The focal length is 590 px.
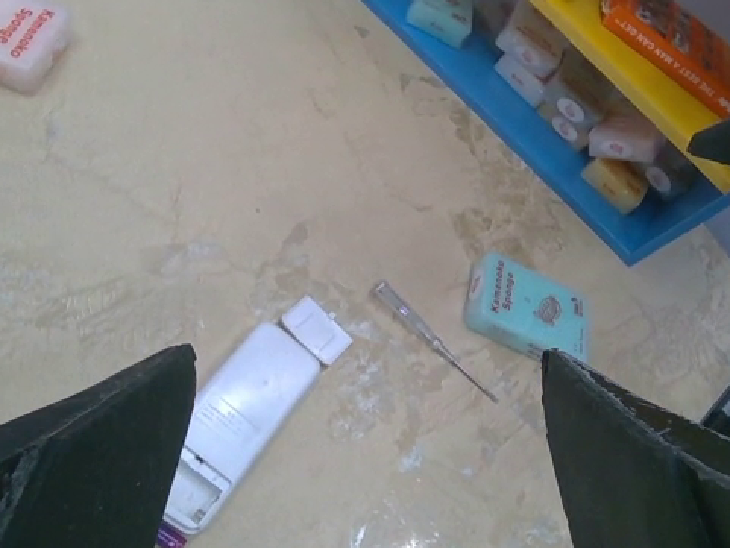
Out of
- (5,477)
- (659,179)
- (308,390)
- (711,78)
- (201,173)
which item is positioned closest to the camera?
(5,477)

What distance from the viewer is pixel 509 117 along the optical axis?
64.6 centimetres

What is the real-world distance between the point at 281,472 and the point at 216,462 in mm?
48

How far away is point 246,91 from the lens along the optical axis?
0.515 m

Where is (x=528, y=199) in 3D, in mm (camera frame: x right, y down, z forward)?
(173, -79, 615)

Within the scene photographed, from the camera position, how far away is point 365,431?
1.373 feet

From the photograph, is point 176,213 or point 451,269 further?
point 451,269

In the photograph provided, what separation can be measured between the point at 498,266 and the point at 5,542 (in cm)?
46.2

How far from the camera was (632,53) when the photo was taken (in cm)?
55.3

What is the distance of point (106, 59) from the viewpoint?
46.9 centimetres

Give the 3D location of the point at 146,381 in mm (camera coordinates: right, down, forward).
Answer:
(-44, 22, 121)

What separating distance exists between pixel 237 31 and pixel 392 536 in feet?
1.465

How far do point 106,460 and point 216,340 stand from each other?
0.998 ft

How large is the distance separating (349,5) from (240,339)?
1.344ft

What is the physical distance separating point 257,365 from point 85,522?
0.292 metres

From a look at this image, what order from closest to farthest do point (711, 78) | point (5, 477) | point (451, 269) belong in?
point (5, 477) → point (451, 269) → point (711, 78)

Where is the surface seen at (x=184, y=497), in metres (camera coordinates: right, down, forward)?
(-0.101, 0.125, 0.339)

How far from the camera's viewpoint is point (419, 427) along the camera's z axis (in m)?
0.438

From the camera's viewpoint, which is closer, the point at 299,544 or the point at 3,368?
the point at 3,368

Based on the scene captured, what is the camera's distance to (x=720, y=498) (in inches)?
2.63

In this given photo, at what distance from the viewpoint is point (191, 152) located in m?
0.463

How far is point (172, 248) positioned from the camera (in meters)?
0.420

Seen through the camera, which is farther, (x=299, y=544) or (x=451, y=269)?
(x=451, y=269)
